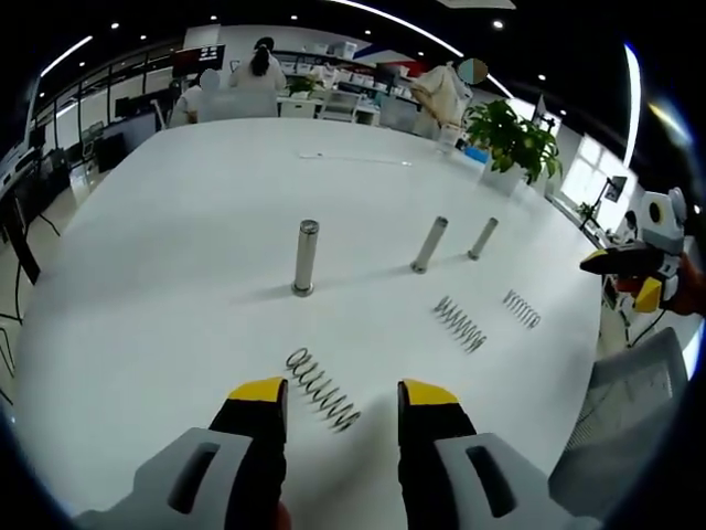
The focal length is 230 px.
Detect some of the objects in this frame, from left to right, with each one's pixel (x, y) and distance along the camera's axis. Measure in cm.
1. metal pin: [302, 286], 16.7 cm
2. green potted plant: [303, 85], 244.3 cm
3. metal spring: [307, 373], 13.1 cm
4. white office chair: [339, 105], 232.5 cm
5. metal pin: [419, 265], 21.7 cm
6. metal spring: [464, 330], 17.9 cm
7. metal pin: [475, 251], 26.0 cm
8. blue box: [481, 156], 115.8 cm
9. green potted plant: [511, 140], 52.0 cm
10. metal spring: [514, 303], 22.4 cm

